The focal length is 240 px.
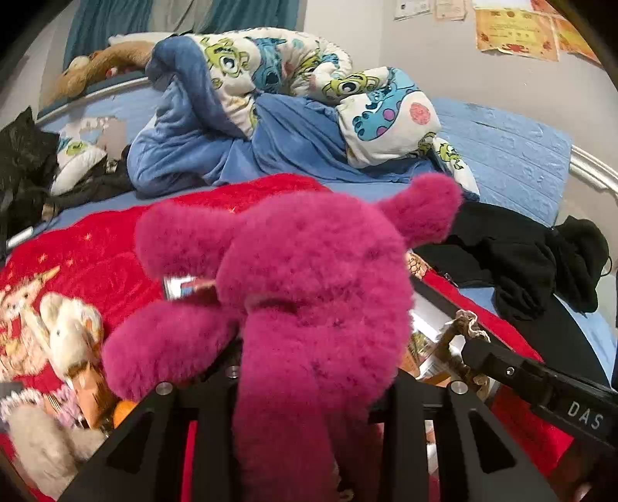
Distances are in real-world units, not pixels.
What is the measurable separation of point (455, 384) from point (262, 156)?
0.692 metres

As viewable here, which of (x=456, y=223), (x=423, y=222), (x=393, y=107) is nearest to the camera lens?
(x=423, y=222)

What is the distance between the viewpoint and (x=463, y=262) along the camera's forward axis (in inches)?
12.67

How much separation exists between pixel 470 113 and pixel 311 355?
3.334ft

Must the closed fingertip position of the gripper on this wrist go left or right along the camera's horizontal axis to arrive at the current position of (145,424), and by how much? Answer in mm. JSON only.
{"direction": "left", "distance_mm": 48}

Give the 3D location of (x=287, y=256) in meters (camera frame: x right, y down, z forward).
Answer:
(-0.007, -0.002, 0.069)

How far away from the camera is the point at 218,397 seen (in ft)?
0.190

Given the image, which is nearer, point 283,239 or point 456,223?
point 283,239

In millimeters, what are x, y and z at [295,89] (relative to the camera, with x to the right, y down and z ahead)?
(-60, -757, 819)

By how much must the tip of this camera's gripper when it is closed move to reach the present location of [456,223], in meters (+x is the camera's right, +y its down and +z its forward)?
(0.273, -0.112, 0.243)

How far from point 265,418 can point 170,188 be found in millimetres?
686

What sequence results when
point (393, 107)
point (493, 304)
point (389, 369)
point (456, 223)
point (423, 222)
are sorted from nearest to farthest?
point (389, 369)
point (423, 222)
point (493, 304)
point (456, 223)
point (393, 107)

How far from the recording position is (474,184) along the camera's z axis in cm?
64.0

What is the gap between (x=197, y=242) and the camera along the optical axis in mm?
77

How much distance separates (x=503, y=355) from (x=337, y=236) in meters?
0.121

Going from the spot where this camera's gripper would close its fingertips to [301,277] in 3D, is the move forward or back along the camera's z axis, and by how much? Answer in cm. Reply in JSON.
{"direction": "back", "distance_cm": 6.3}

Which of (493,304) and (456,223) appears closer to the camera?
(493,304)

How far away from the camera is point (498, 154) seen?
1.841 feet

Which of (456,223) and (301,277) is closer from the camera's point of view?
(301,277)

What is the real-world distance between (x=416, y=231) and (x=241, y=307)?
0.076 m

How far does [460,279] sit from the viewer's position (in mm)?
283

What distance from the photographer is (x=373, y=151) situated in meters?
0.668

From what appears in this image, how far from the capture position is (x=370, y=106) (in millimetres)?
615

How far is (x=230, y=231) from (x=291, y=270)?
26 millimetres

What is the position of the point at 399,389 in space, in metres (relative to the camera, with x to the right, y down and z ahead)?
(0.028, 0.038, 0.062)

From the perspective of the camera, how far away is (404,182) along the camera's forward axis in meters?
0.727

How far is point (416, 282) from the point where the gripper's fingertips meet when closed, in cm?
13.8
